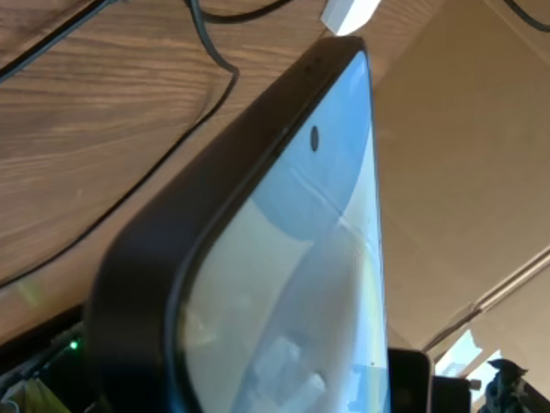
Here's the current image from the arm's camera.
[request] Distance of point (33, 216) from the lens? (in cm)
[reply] 36
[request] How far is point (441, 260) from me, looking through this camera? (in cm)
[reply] 91
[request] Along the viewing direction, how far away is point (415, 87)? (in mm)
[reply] 848
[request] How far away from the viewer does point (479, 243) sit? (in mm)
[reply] 865
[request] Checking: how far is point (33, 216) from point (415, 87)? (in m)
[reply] 0.68
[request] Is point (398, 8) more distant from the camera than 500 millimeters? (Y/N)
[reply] Y
